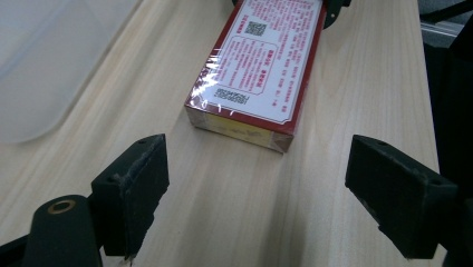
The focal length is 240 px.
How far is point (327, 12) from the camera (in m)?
0.16
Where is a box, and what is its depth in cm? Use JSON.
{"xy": [243, 102], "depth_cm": 12.7}
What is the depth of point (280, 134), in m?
0.12
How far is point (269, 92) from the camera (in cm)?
13.0
